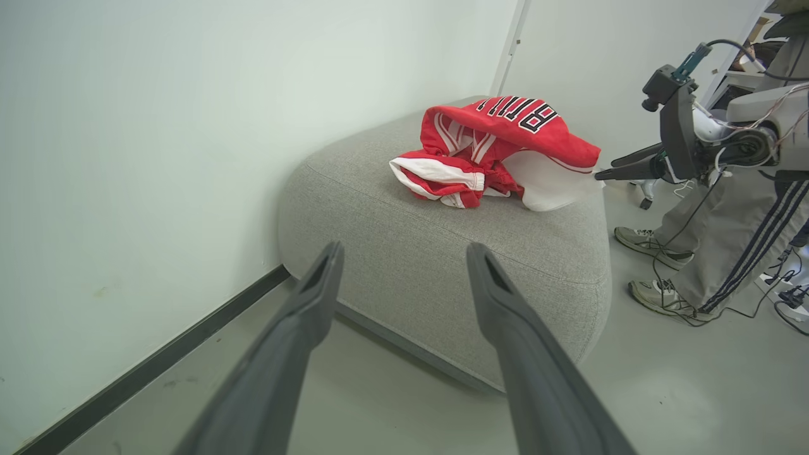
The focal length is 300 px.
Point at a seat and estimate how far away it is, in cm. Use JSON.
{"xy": [442, 271], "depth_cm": 45.1}
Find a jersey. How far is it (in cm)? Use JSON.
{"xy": [525, 127], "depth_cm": 39.4}
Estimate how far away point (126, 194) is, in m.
0.353
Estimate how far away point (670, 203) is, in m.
1.751
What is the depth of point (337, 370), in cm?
58.8
